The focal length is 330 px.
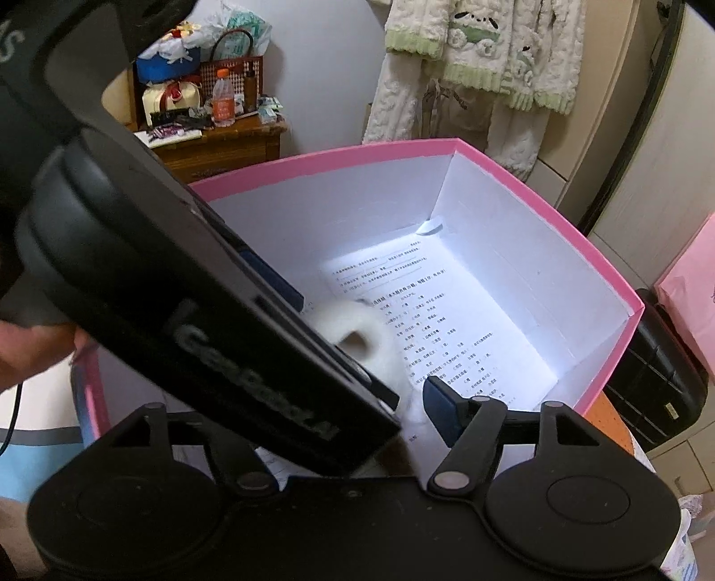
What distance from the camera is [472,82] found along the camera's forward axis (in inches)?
23.41

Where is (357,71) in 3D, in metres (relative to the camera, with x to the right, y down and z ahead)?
(0.023, -0.954, 1.079)

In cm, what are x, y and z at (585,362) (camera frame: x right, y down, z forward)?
(16.8, 3.7, 19.4)

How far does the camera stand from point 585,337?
0.684 ft

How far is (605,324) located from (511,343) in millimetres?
87

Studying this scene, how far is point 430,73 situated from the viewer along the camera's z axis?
62.9cm

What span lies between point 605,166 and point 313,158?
1.092m

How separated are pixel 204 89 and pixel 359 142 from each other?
750 mm

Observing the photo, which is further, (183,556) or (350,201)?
(350,201)

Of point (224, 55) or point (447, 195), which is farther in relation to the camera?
point (224, 55)

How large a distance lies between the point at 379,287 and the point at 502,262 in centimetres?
11.0

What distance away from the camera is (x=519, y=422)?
84 millimetres

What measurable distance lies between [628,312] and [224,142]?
3.130 feet

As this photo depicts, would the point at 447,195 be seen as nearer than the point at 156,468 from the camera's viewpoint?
No

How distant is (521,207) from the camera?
22.5 cm

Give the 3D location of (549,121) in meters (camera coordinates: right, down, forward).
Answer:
(0.629, -0.602, 0.793)

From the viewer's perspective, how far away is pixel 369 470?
18.1 cm

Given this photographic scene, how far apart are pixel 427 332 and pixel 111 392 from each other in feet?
0.719

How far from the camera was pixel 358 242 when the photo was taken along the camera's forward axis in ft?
0.949

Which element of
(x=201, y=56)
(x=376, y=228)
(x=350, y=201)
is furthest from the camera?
(x=201, y=56)

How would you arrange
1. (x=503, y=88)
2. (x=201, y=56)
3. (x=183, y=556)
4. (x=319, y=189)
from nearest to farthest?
(x=183, y=556) < (x=319, y=189) < (x=503, y=88) < (x=201, y=56)

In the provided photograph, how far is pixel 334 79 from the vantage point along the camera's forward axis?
42.62 inches

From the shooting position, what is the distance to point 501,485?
52 millimetres
